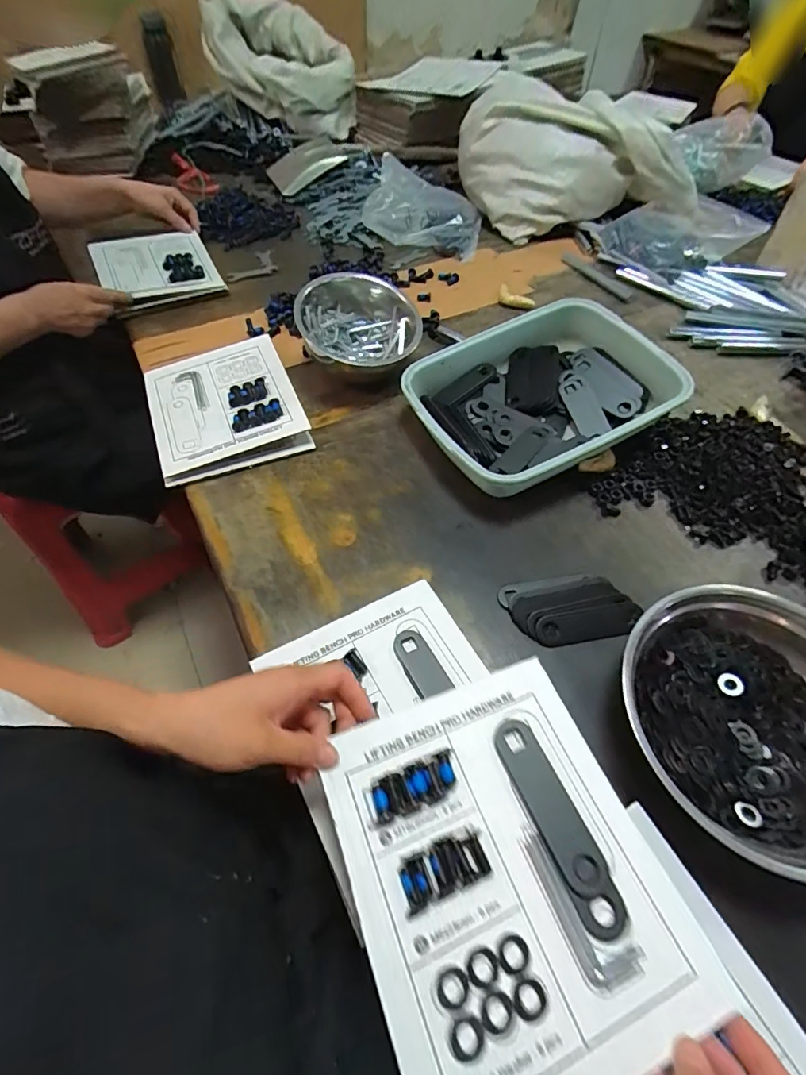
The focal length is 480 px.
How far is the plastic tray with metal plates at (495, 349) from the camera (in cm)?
62.9
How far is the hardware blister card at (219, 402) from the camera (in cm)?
65.4
